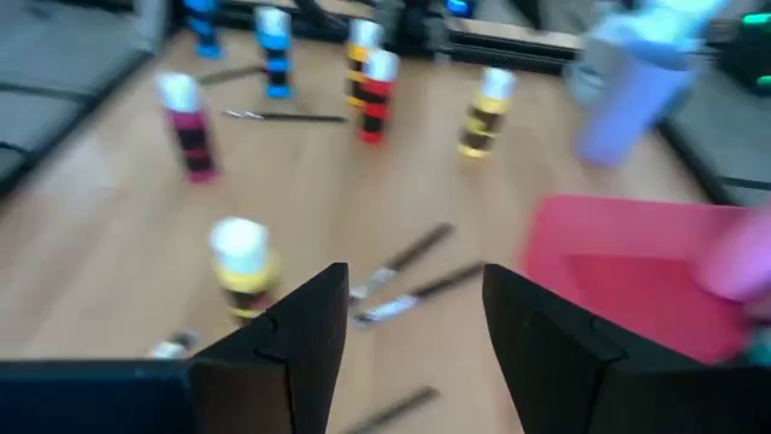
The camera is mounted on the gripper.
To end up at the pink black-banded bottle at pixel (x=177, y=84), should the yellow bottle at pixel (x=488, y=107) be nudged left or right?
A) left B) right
A
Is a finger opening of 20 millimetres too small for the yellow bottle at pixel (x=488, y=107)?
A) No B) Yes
B
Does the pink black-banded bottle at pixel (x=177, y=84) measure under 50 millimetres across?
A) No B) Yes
B
